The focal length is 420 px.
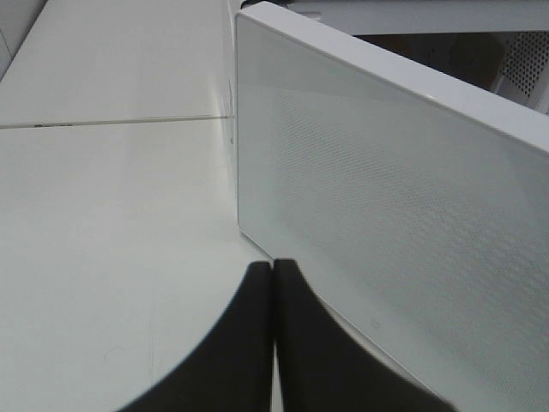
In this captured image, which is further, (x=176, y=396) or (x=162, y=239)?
(x=162, y=239)

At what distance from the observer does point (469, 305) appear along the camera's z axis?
0.270 meters

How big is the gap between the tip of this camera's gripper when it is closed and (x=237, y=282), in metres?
0.322

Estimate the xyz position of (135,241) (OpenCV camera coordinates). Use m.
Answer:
(-0.150, 0.060, 0.466)

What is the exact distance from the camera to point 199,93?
2.305ft

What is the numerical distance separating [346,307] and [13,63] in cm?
70.1

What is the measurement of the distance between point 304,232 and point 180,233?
6.72 inches

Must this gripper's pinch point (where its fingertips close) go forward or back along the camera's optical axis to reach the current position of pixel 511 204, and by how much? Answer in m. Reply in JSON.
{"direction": "forward", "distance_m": 0.095}

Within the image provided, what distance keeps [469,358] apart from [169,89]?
0.583m

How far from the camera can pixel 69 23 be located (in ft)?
2.844

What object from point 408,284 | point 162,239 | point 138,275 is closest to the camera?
point 408,284

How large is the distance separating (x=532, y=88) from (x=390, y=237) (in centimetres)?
30.6

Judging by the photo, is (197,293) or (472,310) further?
(197,293)

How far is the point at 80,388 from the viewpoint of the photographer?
349 millimetres

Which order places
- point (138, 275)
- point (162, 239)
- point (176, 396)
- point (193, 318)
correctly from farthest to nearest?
point (162, 239) > point (138, 275) > point (193, 318) > point (176, 396)

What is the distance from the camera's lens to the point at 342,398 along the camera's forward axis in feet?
0.195

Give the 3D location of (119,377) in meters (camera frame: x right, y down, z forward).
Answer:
(-0.128, 0.159, 0.357)

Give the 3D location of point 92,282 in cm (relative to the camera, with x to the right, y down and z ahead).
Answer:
(-18.0, 9.5, 42.5)

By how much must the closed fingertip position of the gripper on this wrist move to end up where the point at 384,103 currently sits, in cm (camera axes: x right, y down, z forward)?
(6.4, -8.0, 12.3)

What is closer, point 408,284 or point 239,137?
point 408,284

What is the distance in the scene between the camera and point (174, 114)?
2.141 feet

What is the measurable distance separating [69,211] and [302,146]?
1.046 feet

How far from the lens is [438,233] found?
10.23 inches

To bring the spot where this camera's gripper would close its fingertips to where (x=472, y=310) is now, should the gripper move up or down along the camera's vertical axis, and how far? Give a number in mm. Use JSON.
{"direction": "down", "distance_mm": 46}

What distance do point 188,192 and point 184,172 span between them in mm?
40

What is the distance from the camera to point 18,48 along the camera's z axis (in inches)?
30.57

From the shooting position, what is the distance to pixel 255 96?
32.8 centimetres
